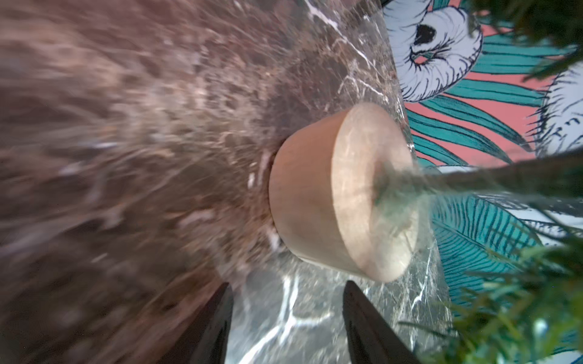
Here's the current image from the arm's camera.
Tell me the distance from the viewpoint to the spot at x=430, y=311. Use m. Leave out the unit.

0.303

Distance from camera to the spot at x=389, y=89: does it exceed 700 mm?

no

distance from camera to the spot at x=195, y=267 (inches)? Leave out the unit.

3.6

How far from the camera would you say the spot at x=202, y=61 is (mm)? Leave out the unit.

110

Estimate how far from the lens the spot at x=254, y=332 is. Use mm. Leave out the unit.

105

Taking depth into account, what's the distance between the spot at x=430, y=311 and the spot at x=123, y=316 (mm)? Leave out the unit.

383

